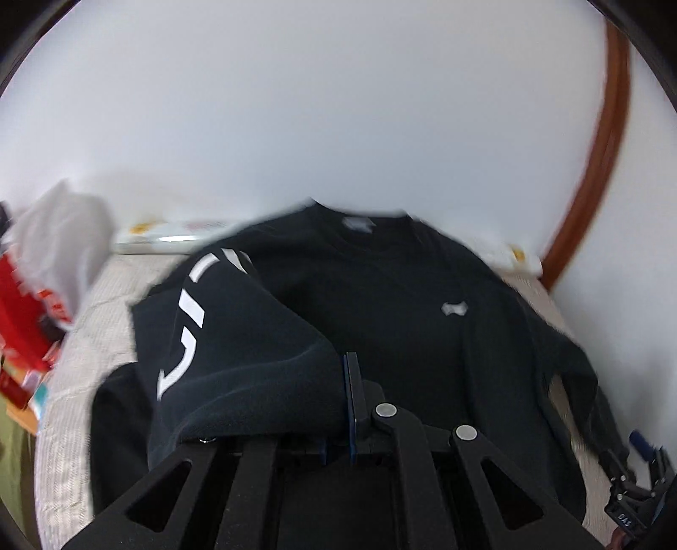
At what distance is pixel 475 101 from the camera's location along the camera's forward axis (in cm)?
28.9

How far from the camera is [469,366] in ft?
0.90

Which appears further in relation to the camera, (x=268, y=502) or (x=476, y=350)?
(x=476, y=350)

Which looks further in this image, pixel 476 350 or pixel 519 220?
pixel 519 220

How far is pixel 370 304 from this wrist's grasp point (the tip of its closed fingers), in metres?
0.20

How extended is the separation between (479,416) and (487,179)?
0.40 meters

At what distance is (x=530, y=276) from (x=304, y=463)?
25.47 inches

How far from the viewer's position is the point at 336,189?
38.4 centimetres

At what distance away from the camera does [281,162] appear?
0.34 meters

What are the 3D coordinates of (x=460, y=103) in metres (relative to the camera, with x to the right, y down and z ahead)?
(0.198, -0.299, 0.293)

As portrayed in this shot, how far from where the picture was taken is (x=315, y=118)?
30.5cm

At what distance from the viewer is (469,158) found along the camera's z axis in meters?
0.36

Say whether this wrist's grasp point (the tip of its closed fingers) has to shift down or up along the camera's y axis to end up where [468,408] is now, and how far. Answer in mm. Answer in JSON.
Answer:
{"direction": "down", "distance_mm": 90}

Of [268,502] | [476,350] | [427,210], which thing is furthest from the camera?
[427,210]

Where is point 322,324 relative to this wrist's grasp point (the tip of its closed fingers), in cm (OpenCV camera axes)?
(-1.3, 0.0, 15.9)

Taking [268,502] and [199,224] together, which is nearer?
[268,502]

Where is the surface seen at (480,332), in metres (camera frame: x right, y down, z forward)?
(0.203, 0.055, 0.319)

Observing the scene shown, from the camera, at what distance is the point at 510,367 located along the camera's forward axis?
27.9 centimetres

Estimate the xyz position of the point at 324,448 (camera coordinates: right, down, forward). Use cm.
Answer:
(-0.3, 4.2, 6.2)

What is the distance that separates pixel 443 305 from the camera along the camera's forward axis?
1.147 ft

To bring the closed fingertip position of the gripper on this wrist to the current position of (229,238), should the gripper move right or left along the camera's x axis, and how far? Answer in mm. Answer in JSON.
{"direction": "left", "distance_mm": 133}

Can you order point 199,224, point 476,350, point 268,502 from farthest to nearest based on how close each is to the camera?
point 199,224, point 476,350, point 268,502

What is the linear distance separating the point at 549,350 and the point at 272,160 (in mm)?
482

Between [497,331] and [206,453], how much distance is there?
382 millimetres

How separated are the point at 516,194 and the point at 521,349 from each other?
321 mm

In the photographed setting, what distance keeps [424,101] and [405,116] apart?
0.135ft

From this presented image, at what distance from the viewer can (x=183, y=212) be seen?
364mm
